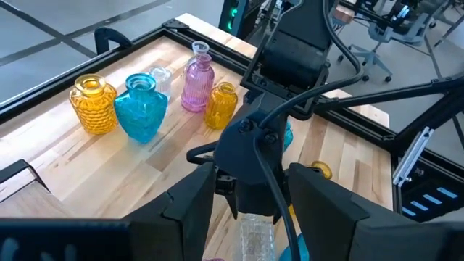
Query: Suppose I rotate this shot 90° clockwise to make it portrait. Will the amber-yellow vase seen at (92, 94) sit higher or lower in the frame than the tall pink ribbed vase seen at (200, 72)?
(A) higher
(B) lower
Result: A
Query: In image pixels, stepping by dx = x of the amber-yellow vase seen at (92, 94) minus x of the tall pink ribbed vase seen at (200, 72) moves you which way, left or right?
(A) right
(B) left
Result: B
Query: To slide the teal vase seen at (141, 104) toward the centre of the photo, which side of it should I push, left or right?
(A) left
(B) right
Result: A
